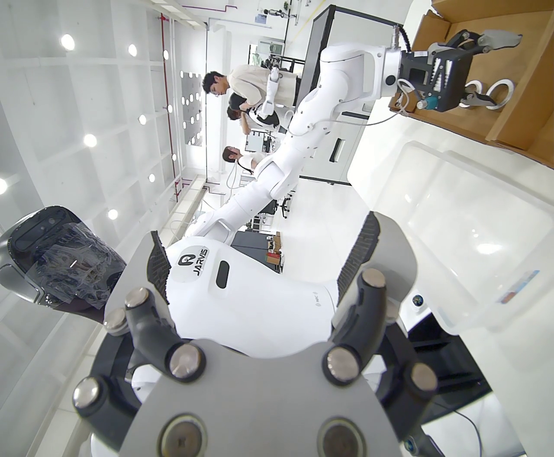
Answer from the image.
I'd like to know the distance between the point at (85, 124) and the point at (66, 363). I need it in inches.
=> 163.1
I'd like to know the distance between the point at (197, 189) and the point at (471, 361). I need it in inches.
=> 269.6
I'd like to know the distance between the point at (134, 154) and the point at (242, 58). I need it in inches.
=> 144.6
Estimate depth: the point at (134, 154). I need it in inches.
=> 181.0
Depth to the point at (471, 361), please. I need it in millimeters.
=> 654
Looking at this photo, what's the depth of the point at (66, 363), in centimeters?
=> 341.9
